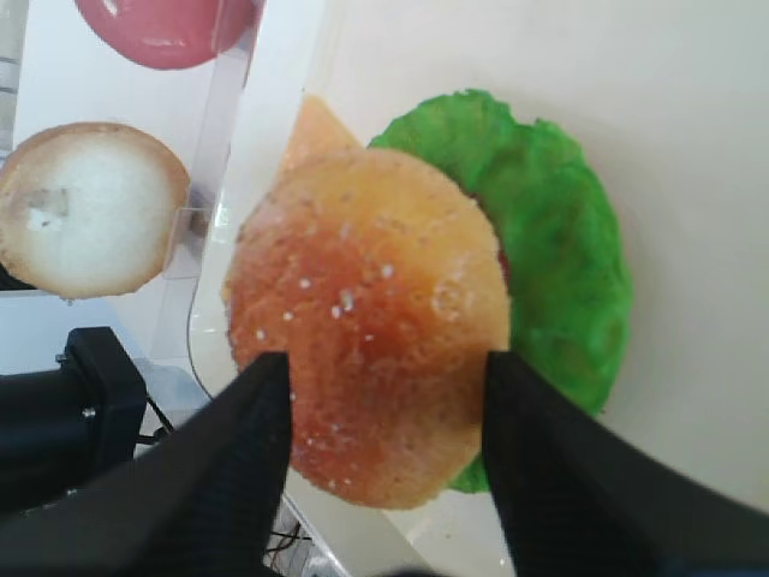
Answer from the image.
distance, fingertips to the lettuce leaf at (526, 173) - 7.6 centimeters
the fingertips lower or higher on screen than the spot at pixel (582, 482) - higher
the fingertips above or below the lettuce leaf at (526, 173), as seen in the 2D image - below
